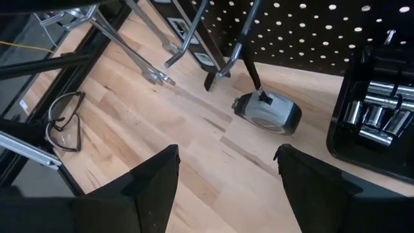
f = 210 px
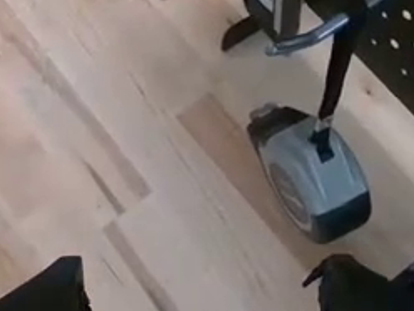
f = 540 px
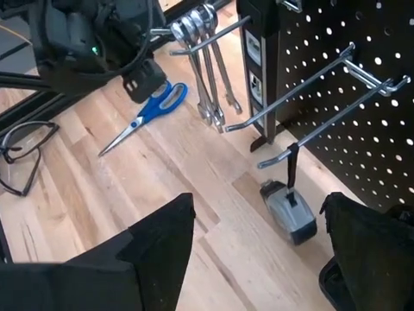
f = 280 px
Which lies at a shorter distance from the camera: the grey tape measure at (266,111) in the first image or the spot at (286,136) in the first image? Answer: the grey tape measure at (266,111) in the first image
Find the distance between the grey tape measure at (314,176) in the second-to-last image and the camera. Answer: 9.2 in
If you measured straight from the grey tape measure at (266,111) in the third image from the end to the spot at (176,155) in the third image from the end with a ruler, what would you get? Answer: 5.6 in
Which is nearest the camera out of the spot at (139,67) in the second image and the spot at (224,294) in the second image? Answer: the spot at (224,294) in the second image
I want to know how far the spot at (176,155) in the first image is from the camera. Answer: 3.8 in
